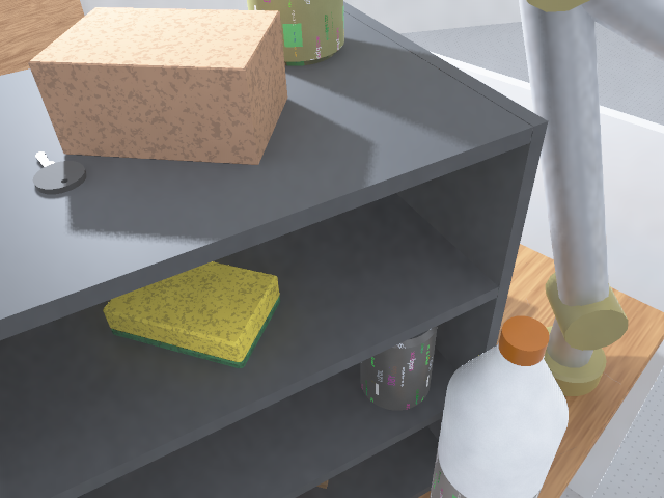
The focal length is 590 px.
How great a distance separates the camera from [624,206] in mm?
872

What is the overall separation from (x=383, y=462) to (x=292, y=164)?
422 millimetres

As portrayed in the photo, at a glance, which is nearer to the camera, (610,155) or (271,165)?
(271,165)

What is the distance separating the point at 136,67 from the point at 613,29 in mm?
338

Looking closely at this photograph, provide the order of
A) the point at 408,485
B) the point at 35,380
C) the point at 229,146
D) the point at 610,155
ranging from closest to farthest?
the point at 229,146 < the point at 35,380 < the point at 408,485 < the point at 610,155

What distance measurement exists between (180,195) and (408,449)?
449 millimetres

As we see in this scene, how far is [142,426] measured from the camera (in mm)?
372

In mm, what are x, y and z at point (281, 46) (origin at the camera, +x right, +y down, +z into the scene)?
(-32, -127, 371)

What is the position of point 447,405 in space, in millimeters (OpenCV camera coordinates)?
(86, 116, 440)

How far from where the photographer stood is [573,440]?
668mm

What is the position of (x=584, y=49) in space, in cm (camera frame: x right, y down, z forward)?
(18.8, -14.9, 44.2)

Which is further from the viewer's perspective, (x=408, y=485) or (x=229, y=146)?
(x=408, y=485)

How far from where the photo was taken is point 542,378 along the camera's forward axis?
0.399m

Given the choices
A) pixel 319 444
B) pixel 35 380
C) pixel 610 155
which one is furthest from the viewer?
pixel 610 155

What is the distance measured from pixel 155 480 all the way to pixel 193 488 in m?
0.034

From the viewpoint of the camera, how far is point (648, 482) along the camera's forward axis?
131.3 cm

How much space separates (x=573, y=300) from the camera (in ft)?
2.067

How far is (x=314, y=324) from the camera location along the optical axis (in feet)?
1.414

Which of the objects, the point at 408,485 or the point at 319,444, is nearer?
the point at 319,444

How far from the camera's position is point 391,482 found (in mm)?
627

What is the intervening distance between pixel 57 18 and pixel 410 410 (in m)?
1.513

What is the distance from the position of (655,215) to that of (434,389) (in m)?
0.504

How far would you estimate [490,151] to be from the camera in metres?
0.354
